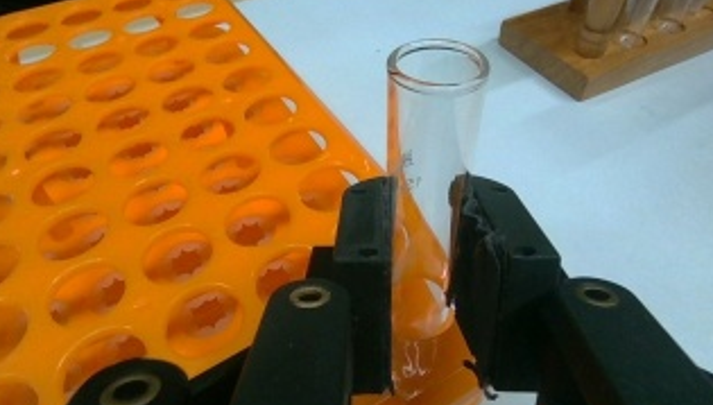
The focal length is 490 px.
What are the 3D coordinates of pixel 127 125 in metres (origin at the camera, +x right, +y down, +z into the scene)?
(-0.080, -0.027, 0.176)

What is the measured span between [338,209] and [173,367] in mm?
80

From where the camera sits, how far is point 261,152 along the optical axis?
15.6 centimetres

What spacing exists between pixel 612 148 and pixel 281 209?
163 mm

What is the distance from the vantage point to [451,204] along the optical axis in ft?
0.254

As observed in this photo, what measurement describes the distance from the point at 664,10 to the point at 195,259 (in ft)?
0.913

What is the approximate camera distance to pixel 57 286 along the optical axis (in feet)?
0.416

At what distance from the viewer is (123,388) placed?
0.061 m

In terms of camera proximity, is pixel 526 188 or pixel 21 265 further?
pixel 526 188

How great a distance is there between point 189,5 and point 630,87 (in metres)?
0.225

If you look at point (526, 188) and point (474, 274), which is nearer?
point (474, 274)

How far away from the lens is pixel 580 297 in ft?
0.228

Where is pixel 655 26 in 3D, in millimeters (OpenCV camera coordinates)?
(165, -98, 263)

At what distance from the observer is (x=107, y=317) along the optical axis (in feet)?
0.391

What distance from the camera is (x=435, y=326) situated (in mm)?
90

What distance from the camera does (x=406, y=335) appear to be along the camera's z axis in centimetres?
9.1

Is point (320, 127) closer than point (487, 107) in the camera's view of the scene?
Yes
